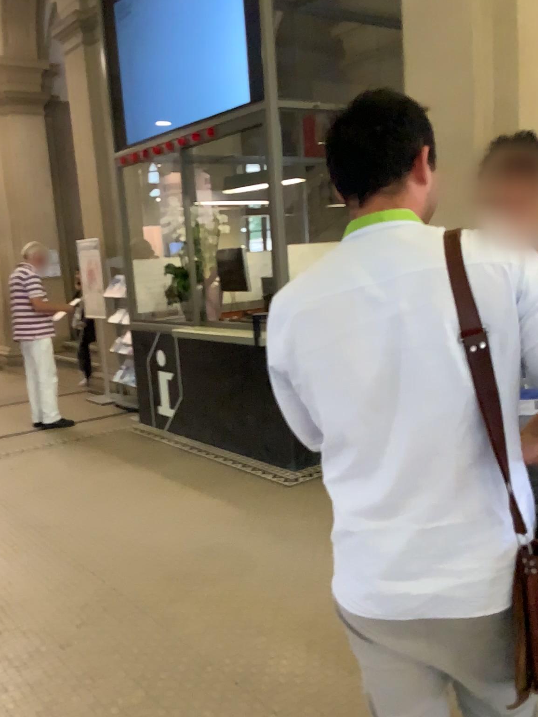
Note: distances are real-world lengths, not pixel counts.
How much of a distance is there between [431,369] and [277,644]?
2022 millimetres

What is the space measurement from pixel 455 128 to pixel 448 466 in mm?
3786

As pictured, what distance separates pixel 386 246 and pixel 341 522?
529mm

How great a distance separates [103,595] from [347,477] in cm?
241

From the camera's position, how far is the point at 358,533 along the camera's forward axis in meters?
1.36

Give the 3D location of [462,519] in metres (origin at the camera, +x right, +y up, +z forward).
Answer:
(0.34, -0.28, 1.28)

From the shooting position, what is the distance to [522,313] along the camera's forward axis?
46.9 inches

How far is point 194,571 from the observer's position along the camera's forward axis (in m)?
3.62

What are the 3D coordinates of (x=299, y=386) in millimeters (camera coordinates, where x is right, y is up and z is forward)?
(56, -53, 1372)

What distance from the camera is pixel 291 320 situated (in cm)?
135

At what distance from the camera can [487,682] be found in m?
1.44

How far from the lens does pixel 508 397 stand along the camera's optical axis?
1224mm

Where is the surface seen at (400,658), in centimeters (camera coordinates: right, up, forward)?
(25, -58, 140)

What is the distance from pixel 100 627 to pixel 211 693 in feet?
2.45

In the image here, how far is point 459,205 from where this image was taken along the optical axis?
185 inches

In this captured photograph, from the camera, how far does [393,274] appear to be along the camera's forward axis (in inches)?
49.4

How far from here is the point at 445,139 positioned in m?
4.59

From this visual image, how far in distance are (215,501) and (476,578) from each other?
3461 mm
